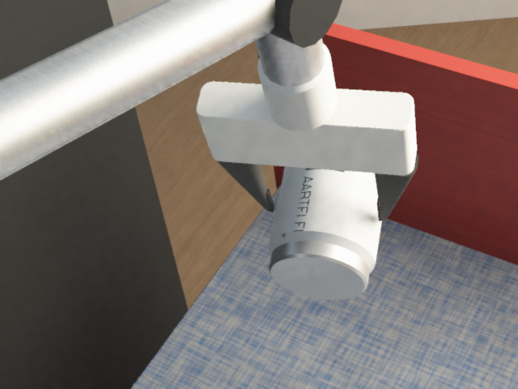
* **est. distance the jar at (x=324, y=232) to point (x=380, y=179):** 6.9 centimetres
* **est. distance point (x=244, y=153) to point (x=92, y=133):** 66.7 centimetres
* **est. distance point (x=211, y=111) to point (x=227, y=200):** 179.2 centimetres
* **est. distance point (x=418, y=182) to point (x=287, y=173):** 40.3 centimetres
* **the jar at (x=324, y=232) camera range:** 81.4 centimetres
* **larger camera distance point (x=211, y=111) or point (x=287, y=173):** Point (x=287, y=173)
